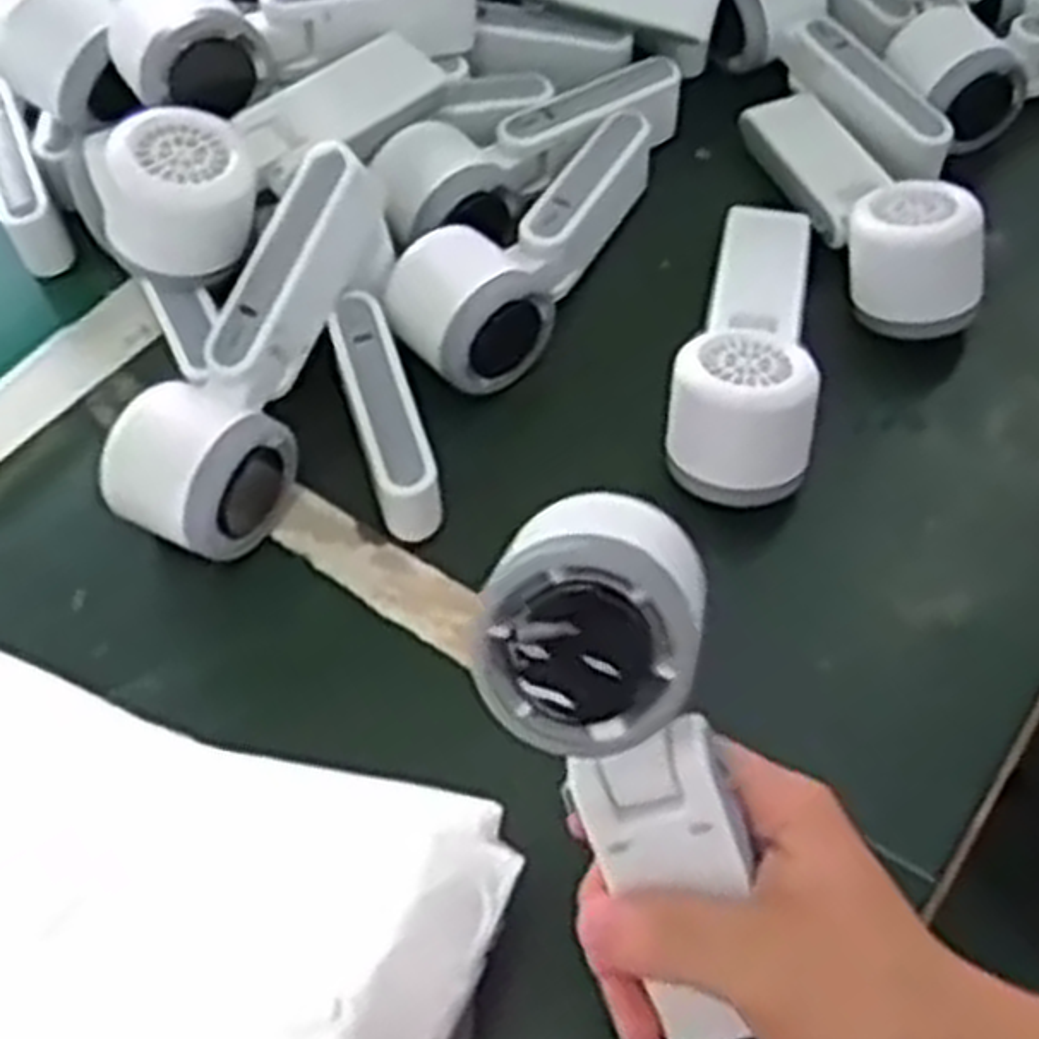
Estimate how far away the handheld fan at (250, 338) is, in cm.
55.7
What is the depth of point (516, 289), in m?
0.60
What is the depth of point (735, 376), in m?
0.56
